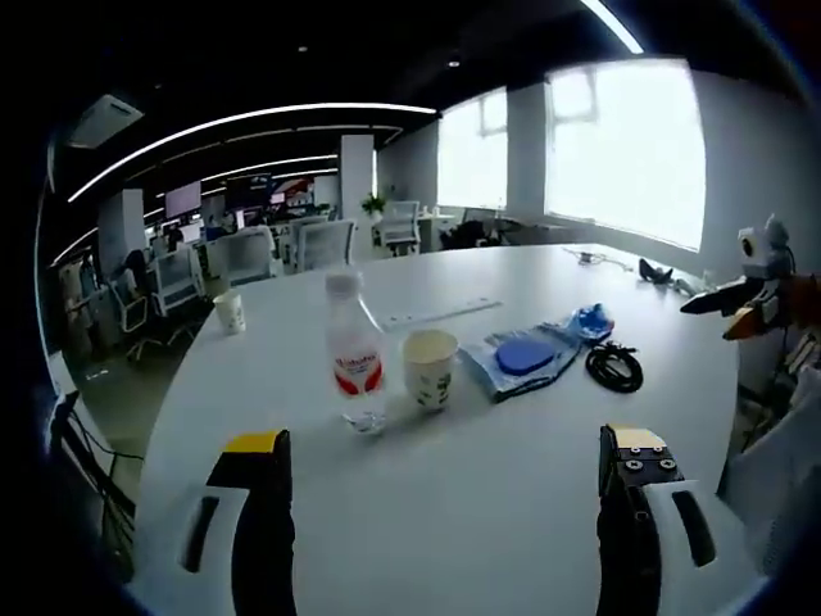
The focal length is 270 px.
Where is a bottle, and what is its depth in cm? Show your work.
Location: (354, 336)
Endpoints: (329, 353), (382, 351)
Apparent span = √((382 − 329)² + (353 − 351)²) = 53 px
True span ≈ 4.8 cm
Distance from the camera = focal length × true span / apparent span = 270 × 4.8 / 53 = 24.5 cm
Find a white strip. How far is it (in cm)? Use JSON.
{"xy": [312, 105], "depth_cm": 274.4}
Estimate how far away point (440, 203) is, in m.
4.437
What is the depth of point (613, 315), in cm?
58.0
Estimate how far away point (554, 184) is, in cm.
249.4
